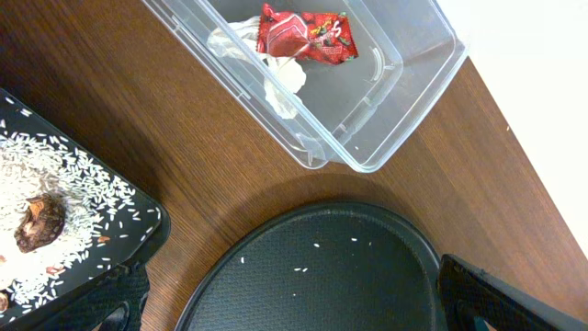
Lining up with the red wrapper — what's the left/right and up/down move for the gripper? Reply in plain English.
Move 0.6 in right and 2.3 in up to align with the red wrapper.
how far forward must the claw go to be level with the red wrapper
Reply in plain English.
I'd say 10.4 in.
